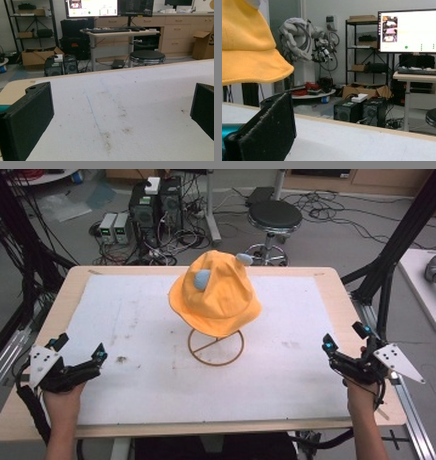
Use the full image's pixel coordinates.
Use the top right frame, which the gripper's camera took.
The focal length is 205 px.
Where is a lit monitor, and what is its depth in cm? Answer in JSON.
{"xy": [414, 31], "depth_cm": 173.8}
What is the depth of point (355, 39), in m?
3.55
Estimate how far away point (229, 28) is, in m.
0.23
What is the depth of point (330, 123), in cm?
55.2
